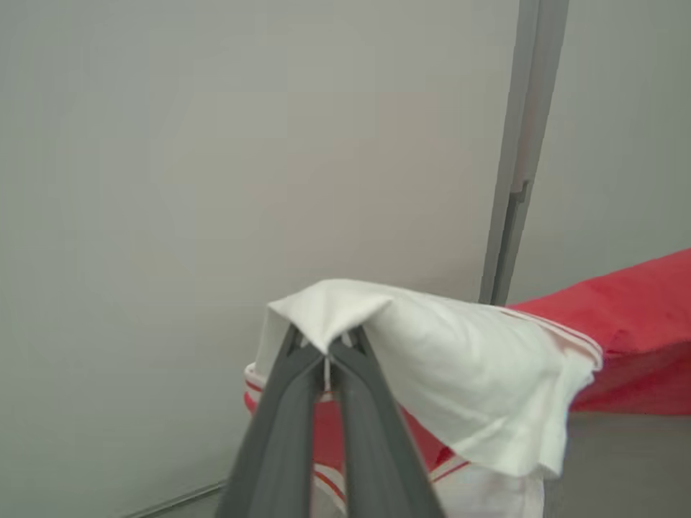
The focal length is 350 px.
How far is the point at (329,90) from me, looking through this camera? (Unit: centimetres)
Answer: About 32.9 cm
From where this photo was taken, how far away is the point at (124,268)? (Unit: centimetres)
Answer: About 31.7 cm
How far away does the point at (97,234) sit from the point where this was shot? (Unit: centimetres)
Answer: About 28.9 cm
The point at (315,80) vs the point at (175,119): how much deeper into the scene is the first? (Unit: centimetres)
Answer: About 6.3 cm
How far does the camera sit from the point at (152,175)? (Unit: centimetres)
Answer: About 26.7 cm
